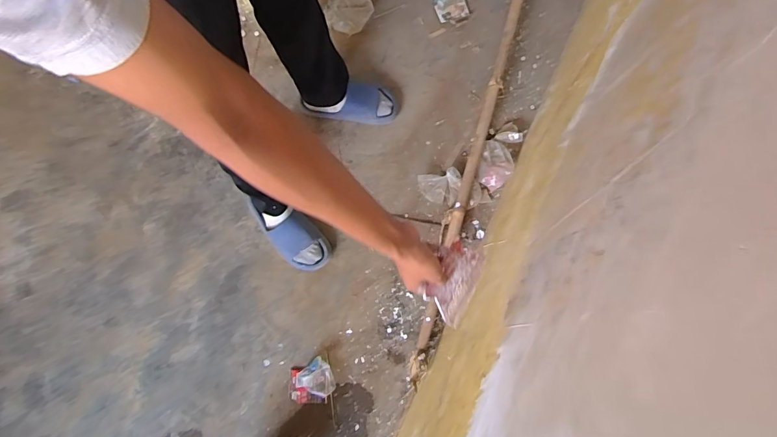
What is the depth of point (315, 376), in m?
1.060
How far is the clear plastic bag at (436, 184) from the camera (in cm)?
120.7
